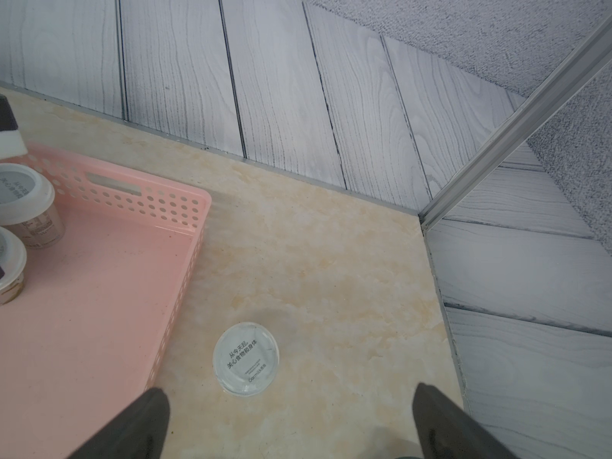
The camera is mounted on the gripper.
How much distance separates the camera from the surface at (x=62, y=296)? (Unit: millimeters) A rough figure will do. Answer in JSON.

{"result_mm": 281}

Kindly provide the distance between the surface at (x=508, y=436) and the surface at (x=17, y=313). (Unit: millimeters) A rough figure will do. Answer in JSON.

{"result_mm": 655}

Estimate depth: the surface at (x=508, y=436). (Unit: millimeters) A rough figure will do. Answer in JSON.

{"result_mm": 379}

Give the depth of the surface at (x=280, y=348) relative to the camera. (Unit: millimeters) A rough figure will do. Answer in JSON.

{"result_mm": 337}

What is the distance between the camera and the surface at (x=18, y=76)? (Unit: millimeters) A rough figure will do. Answer in JSON.

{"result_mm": 442}

Can you measure the surface at (x=18, y=76) to the surface at (x=280, y=348)? (Unit: millimeters) A rough figure will do. Answer in JSON.

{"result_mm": 632}

Between the surface at (x=17, y=313) and the surface at (x=274, y=234), which is nearer the lens? Answer in JSON.

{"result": "surface at (x=17, y=313)"}

If I'm looking through this camera, how far away is the surface at (x=443, y=363)? (Unit: millimeters) A rough figure will do. Answer in JSON.

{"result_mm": 411}

